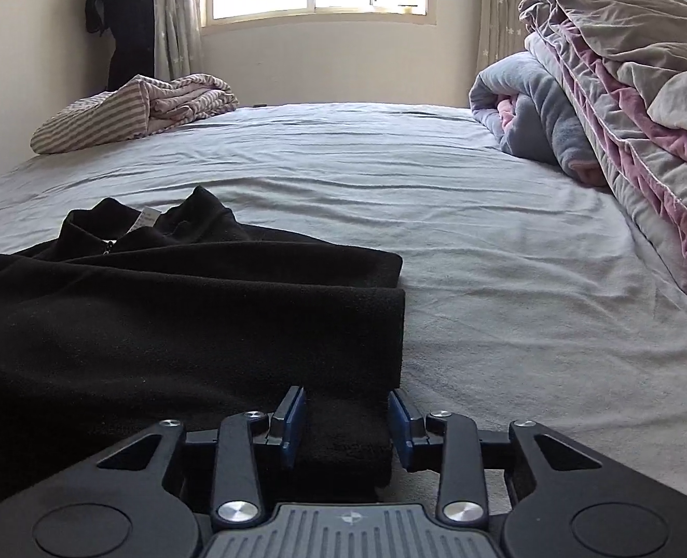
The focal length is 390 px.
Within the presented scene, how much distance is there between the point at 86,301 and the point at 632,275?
408mm

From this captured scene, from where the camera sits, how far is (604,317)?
0.229 metres

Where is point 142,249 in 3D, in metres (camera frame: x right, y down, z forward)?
(-0.148, -0.024, 0.258)

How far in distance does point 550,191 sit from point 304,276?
1.255ft

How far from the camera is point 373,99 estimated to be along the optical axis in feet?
6.894

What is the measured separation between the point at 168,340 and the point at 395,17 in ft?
7.595

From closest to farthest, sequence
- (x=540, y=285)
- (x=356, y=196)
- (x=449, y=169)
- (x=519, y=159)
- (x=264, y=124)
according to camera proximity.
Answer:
(x=540, y=285), (x=356, y=196), (x=449, y=169), (x=519, y=159), (x=264, y=124)

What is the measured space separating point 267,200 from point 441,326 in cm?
26.7

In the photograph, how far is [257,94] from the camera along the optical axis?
6.927ft

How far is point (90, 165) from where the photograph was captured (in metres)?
0.709

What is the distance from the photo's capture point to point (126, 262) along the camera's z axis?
0.251m

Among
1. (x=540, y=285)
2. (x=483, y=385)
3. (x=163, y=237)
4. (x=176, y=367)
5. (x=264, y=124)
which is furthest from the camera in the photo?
(x=264, y=124)

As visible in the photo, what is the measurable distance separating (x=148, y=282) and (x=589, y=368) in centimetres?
25.7

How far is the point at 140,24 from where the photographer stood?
1.587 m

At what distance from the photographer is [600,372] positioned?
0.184 meters

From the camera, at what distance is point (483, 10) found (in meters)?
1.632

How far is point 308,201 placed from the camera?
0.415 metres

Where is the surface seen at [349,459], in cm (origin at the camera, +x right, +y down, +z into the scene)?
(0.2, 6.4, 12.7)

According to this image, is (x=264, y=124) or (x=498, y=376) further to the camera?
(x=264, y=124)

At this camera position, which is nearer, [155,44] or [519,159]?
[519,159]

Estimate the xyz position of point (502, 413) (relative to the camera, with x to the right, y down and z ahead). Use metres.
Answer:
(0.077, 0.064, 0.167)

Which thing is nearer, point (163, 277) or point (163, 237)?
point (163, 277)

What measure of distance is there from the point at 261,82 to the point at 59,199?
1892 mm
